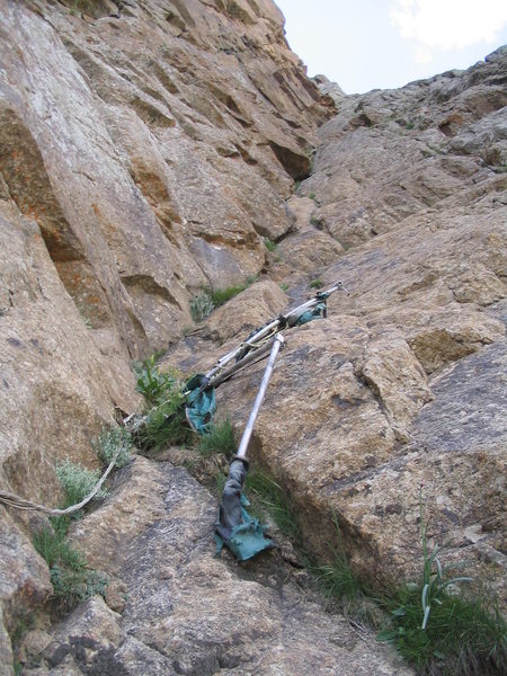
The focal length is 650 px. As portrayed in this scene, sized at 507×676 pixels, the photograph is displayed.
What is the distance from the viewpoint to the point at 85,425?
5.12 m

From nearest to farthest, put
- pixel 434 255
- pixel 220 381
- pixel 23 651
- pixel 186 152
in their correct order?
pixel 23 651, pixel 220 381, pixel 434 255, pixel 186 152

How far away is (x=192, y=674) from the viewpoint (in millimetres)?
3238

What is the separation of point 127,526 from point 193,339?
14.7 feet

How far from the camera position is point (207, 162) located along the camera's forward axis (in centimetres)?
1341

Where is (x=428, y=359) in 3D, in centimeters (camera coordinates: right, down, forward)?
(153, 19, 569)

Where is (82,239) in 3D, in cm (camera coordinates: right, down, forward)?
(-184, -106, 704)

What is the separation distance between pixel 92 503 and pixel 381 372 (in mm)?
2414

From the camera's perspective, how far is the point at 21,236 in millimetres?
6039

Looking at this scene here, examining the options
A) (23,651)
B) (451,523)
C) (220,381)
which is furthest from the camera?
(220,381)

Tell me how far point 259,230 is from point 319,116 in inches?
566

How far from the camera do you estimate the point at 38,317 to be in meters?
5.27

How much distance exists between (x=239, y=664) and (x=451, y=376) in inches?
115

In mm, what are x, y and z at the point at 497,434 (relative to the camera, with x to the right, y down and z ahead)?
(1541, 609, 4125)

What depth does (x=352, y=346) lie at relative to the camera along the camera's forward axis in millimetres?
5855

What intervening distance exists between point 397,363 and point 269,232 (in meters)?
8.61

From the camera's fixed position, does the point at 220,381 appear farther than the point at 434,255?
No

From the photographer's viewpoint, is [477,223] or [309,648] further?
[477,223]

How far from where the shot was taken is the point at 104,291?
23.4 ft

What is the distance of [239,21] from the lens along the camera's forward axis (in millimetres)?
26031

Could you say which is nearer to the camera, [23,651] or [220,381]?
[23,651]

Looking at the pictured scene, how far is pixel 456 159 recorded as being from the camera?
14.4 meters

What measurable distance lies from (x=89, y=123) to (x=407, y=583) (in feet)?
27.5
